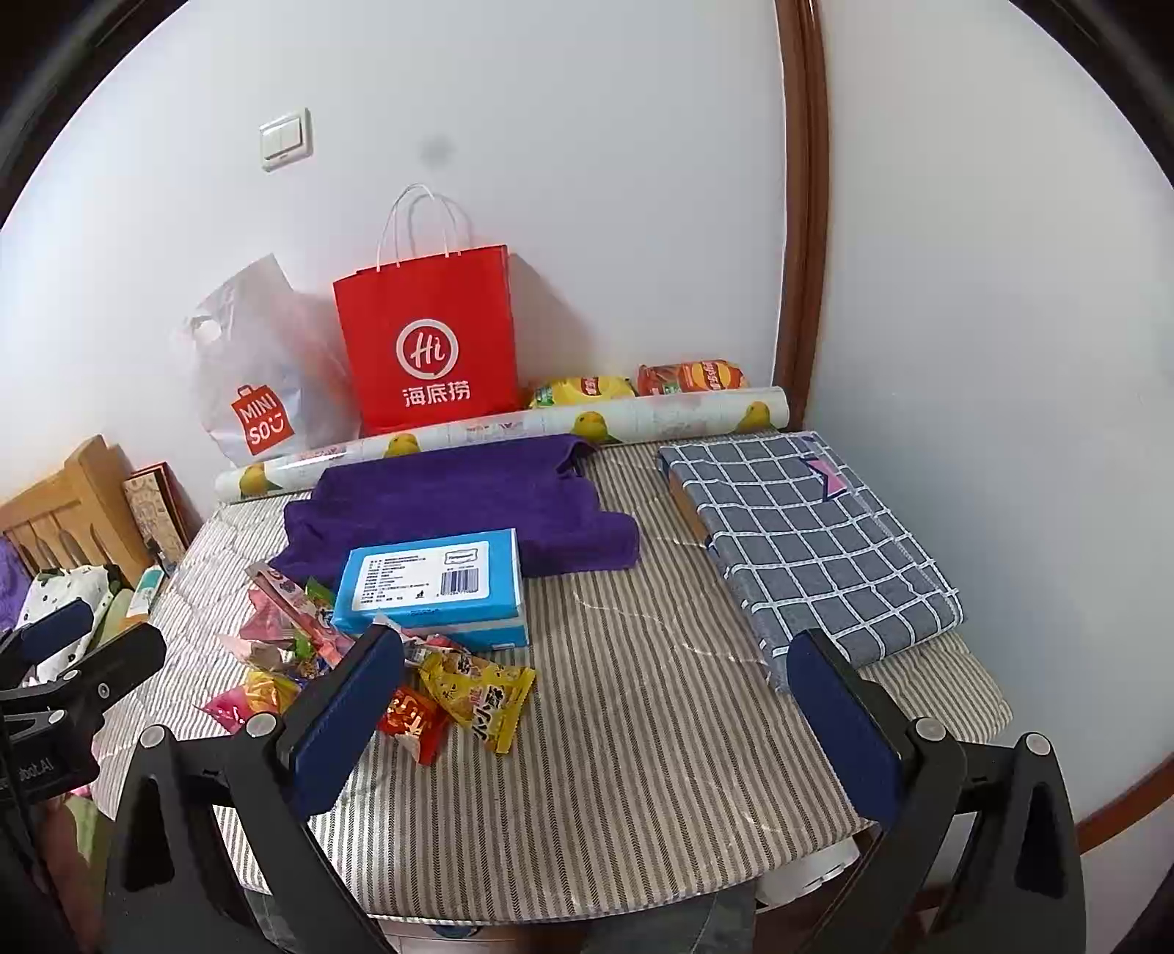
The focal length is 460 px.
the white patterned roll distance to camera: 23.8 inches
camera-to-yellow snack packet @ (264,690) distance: 9.2 inches
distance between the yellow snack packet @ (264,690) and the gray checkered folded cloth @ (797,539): 18.7 inches
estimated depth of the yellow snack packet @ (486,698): 11.1 inches
